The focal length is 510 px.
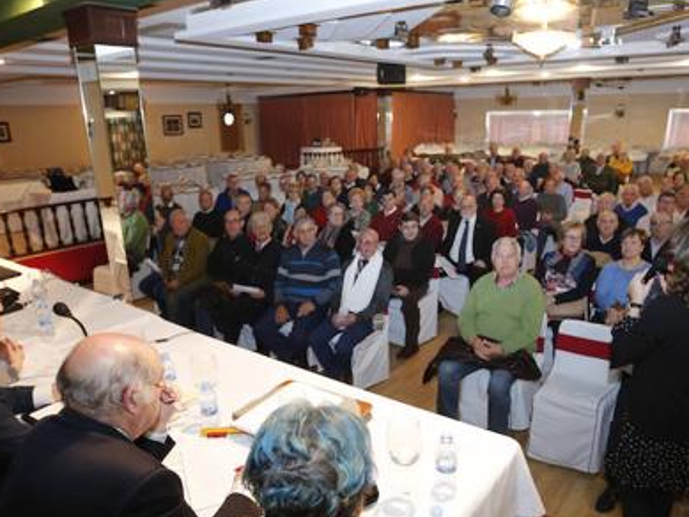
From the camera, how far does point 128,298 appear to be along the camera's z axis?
3.88 metres

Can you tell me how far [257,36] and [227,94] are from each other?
11116mm

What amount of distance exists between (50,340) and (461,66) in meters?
7.81

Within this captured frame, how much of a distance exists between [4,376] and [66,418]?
151 cm

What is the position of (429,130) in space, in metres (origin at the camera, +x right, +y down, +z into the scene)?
(2.70, -4.02, 16.09)

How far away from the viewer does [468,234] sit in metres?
5.14

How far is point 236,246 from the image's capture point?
4.64 m

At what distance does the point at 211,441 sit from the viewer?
1.91 m

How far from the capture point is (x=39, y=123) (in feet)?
40.8

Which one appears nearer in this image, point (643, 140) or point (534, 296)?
point (534, 296)

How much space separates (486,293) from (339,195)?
4.20 m

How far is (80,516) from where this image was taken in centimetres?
110

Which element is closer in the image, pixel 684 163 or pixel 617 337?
pixel 617 337

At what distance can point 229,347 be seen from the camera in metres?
2.73

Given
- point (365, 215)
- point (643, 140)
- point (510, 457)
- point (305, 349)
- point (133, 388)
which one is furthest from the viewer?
point (643, 140)

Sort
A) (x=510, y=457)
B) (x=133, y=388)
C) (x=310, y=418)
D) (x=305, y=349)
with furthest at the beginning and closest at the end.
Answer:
(x=305, y=349)
(x=510, y=457)
(x=133, y=388)
(x=310, y=418)

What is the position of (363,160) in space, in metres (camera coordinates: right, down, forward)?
(0.58, -2.77, 14.54)

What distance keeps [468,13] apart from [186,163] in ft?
30.9

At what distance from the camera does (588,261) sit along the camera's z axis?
383cm

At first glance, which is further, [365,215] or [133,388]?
[365,215]

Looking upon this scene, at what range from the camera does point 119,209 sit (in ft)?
11.7

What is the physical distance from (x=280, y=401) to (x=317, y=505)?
3.66 ft

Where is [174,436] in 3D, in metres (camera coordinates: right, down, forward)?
(-0.65, 0.69, 1.95)
